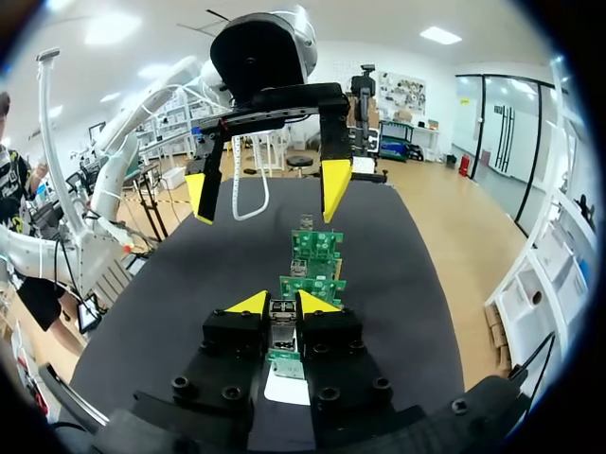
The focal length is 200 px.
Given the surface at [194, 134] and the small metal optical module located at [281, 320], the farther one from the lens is the surface at [194, 134].
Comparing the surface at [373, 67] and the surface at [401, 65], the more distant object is the surface at [401, 65].
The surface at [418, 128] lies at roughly 3288 millimeters from the camera.
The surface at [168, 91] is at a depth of 482 millimeters.
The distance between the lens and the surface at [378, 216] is 536 millimeters.
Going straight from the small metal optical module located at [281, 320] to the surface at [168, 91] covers 748 millimeters.
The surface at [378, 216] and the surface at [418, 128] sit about 4181 millimeters from each other.
